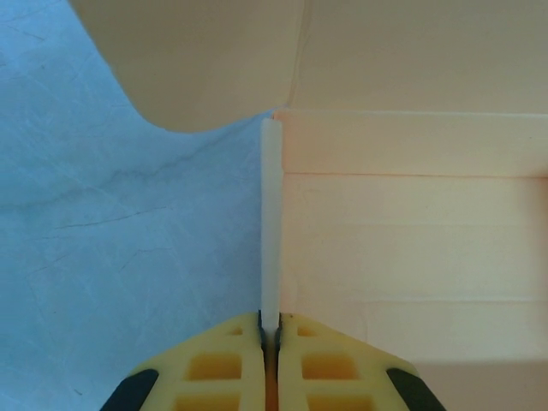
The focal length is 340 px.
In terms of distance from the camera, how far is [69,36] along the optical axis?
141 millimetres

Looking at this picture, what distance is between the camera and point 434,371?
12.1 cm

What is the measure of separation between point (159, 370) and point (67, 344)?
0.267 feet

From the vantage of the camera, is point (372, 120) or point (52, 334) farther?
point (52, 334)

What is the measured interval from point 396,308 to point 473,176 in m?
0.060

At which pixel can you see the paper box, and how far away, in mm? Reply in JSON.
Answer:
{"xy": [411, 240], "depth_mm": 127}

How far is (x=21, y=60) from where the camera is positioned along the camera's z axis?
0.138 metres

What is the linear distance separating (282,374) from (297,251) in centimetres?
6.7

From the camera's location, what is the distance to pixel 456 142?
109 millimetres

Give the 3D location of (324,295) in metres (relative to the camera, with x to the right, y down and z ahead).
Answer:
(0.020, 0.033, 0.123)

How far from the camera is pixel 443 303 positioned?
0.406 feet

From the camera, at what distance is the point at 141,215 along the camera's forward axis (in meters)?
0.130

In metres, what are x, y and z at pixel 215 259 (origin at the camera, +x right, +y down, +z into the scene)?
(-0.020, 0.020, 0.128)

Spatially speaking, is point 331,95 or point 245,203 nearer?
point 331,95

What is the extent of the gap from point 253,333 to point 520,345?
0.355 feet

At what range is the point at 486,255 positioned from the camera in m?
0.127

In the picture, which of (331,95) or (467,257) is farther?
(467,257)

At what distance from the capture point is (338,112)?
0.310ft
